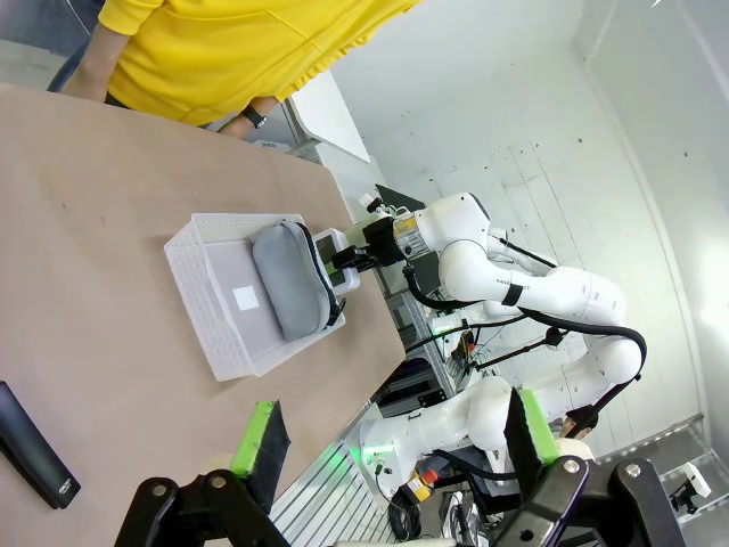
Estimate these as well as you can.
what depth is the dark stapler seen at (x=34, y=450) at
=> Looks like 8.9 in.
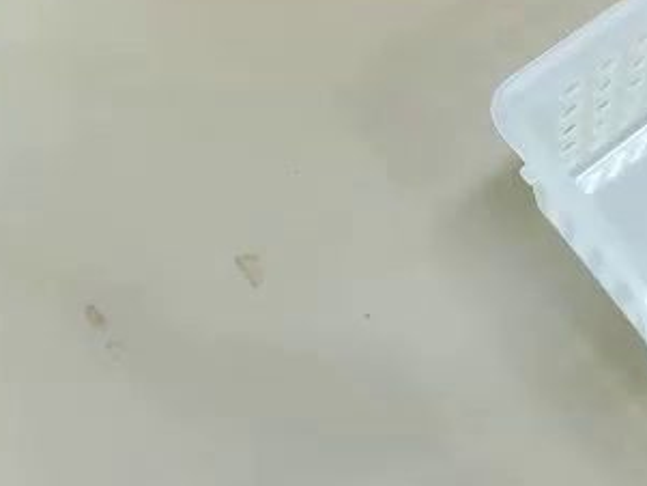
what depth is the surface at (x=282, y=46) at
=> Looks like 10.9 in.
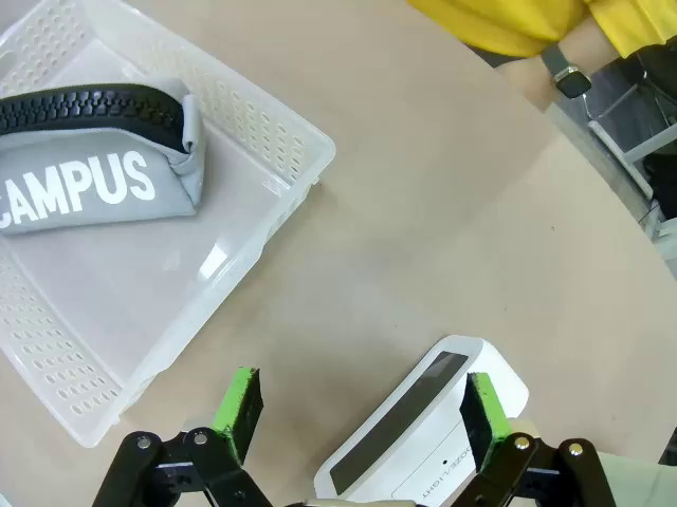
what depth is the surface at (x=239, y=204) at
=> Looks like 10.1 in.
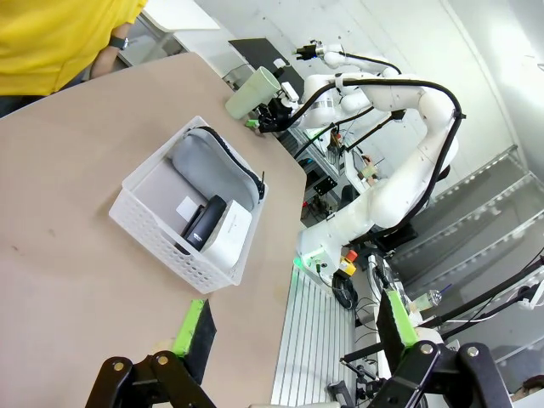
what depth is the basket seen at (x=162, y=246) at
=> Looks like 16.3 in.
